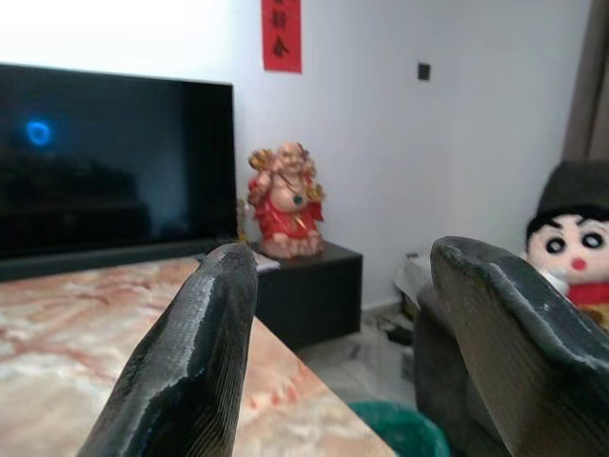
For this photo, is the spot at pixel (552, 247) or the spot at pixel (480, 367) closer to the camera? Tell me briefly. Closer: the spot at pixel (480, 367)
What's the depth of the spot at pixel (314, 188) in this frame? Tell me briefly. Maybe 159.5 cm.
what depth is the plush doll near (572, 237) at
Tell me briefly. Somewhere near 106.5 cm.
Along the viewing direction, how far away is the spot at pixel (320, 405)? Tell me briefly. About 37.2 cm from the camera.
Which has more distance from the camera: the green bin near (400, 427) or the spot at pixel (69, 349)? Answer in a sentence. That's the green bin near (400, 427).
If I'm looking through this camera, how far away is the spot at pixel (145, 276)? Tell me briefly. 76.2 cm from the camera.
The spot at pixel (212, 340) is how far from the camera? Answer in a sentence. I'd say 6.2 cm.
